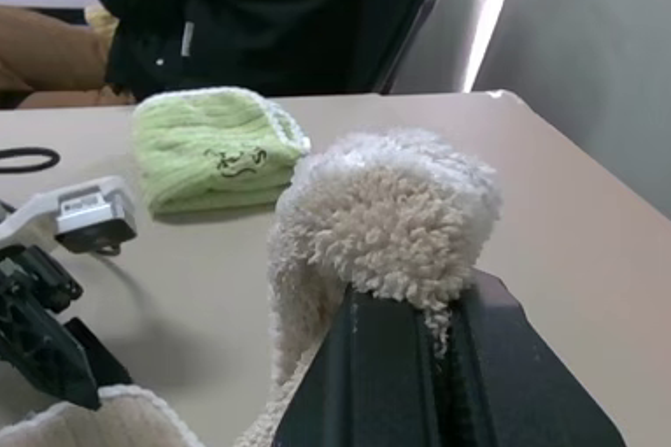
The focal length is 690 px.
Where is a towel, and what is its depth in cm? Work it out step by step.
Pixel: (216, 148)
Edge pixels: (136, 157), (307, 138)
Size in pixels = sqrt((307 - 136)**2 + (157 - 138)**2) = 172 px
Actual size ~ 15.4 cm
Depth = focal length * actual size / size in pixels = 690 * 15.4 / 172 = 61.8 cm
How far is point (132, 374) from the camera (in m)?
0.41
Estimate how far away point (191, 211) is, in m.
0.56
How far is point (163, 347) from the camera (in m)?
0.43
